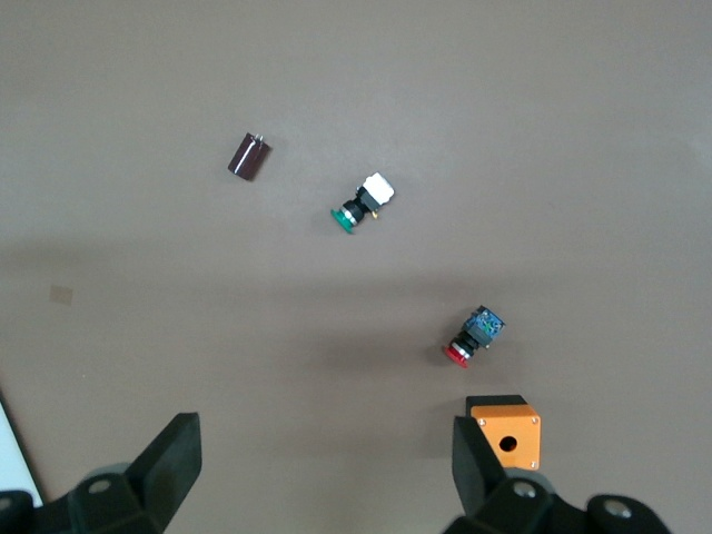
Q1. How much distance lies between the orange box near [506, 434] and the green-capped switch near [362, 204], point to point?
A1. ~33.3 centimeters

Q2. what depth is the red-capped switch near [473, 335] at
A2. ~54.2 centimeters

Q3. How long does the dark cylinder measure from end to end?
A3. ~5.4 centimeters

